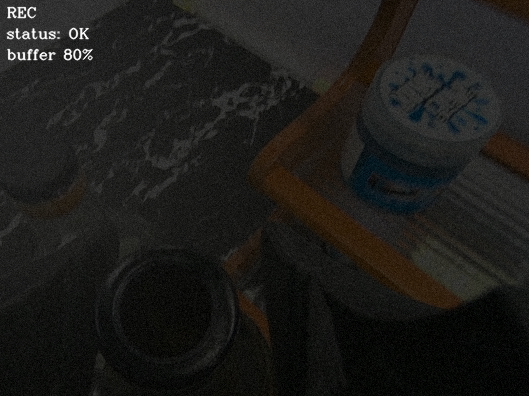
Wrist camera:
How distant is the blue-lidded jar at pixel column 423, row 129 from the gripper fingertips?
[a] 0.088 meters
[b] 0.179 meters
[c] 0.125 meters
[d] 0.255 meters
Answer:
[c]
